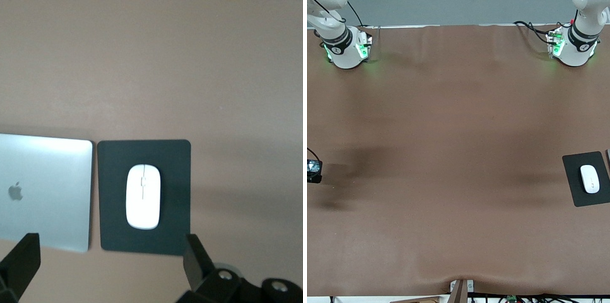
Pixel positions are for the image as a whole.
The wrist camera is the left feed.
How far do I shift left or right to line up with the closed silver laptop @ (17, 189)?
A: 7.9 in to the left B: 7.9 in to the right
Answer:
A
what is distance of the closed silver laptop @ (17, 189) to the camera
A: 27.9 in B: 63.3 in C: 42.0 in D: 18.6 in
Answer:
D
